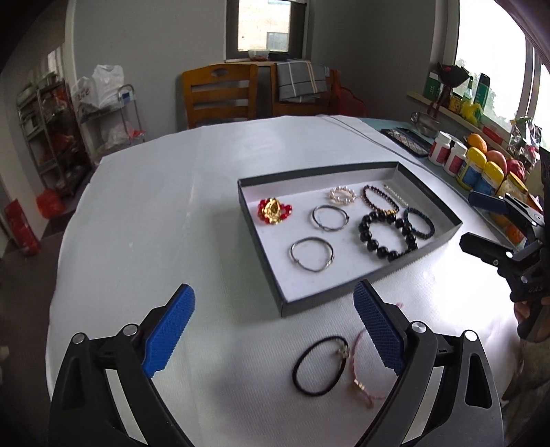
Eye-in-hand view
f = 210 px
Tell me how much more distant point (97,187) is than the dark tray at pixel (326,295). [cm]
15 centimeters
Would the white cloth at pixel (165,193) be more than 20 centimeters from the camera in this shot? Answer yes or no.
Yes
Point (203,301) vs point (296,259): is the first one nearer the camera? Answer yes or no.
Yes
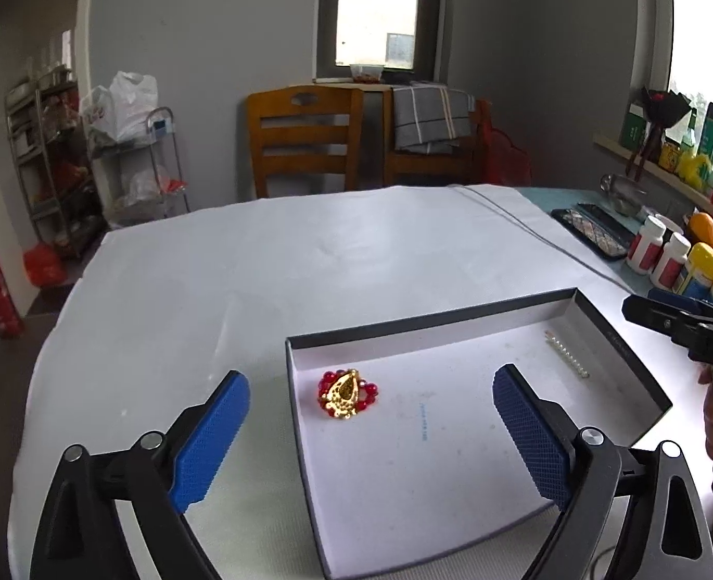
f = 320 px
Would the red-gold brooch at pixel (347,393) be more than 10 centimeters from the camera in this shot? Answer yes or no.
Yes
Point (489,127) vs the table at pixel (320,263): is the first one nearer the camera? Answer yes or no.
No
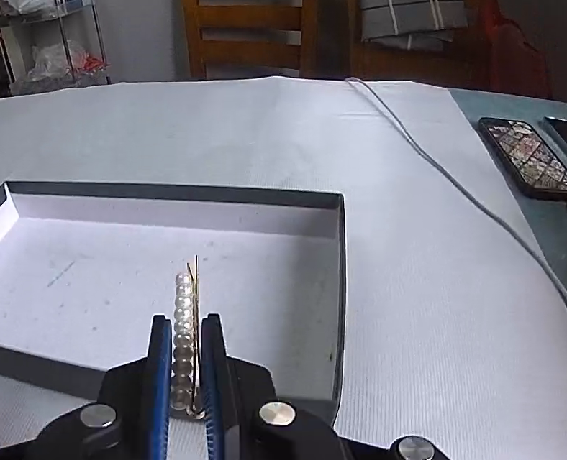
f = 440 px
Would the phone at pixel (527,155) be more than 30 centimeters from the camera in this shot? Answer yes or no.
Yes
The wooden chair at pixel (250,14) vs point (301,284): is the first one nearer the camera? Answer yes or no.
No
